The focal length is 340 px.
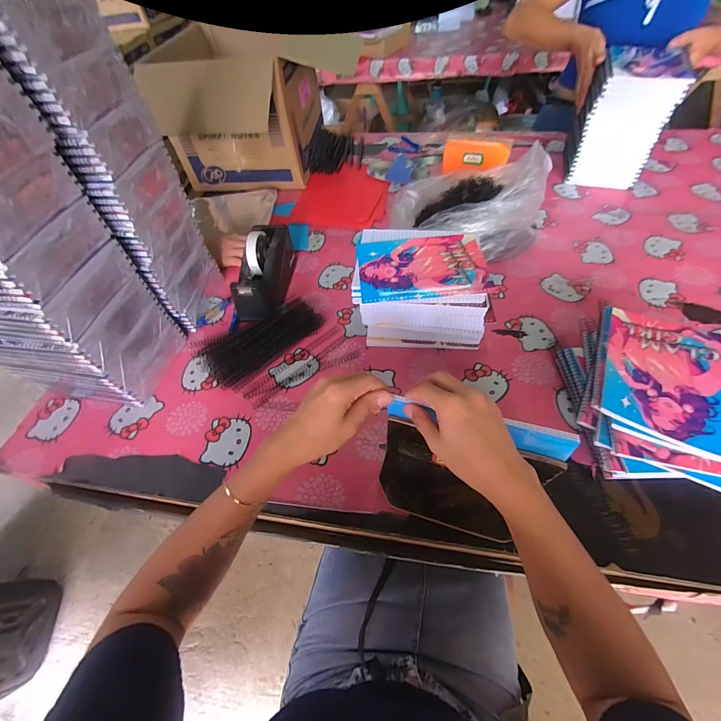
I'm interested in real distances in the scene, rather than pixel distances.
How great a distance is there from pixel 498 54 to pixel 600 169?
1414 mm

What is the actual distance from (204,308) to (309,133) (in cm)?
69.2

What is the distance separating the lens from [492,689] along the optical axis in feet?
1.490

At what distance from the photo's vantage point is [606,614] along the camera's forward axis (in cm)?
28.3

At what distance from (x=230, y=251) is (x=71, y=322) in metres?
0.396

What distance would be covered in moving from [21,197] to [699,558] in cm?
89.7

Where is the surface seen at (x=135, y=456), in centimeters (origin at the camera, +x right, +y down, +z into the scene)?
(-35.6, 15.2, 52.9)

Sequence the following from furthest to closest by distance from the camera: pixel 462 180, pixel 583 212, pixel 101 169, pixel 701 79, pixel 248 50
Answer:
pixel 701 79 > pixel 248 50 > pixel 583 212 > pixel 462 180 > pixel 101 169

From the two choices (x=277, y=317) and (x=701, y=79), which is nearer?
(x=277, y=317)

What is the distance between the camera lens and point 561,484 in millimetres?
445

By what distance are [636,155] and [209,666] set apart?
74.24 inches

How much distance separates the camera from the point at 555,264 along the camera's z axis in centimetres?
72.7

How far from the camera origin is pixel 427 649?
493mm

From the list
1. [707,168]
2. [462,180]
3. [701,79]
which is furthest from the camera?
[701,79]

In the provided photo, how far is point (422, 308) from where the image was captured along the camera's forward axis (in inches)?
21.21

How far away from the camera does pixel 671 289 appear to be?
65.0cm

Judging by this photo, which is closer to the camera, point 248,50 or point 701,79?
point 248,50

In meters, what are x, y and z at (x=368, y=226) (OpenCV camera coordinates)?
(0.019, -0.341, 0.852)

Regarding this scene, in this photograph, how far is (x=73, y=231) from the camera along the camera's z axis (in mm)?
435

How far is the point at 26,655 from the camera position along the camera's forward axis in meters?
1.055

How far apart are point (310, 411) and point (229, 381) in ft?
1.007

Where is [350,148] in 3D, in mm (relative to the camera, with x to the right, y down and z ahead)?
(-34, -699, 1107)

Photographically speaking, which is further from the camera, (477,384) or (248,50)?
(248,50)
